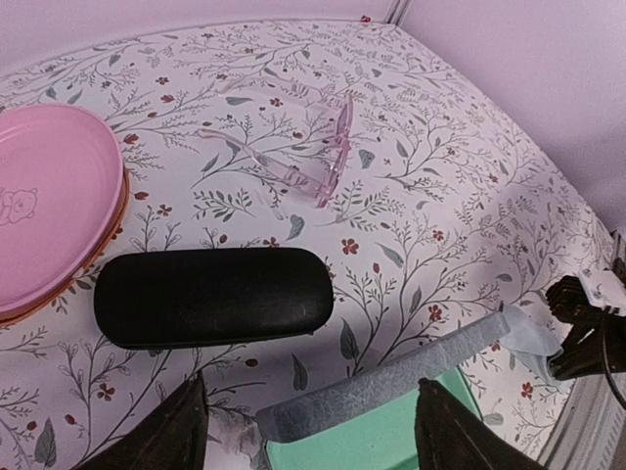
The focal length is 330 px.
wrist-cam end effector alignment to the pink plate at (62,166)	21.1 centimeters left / 3.8 centimeters up
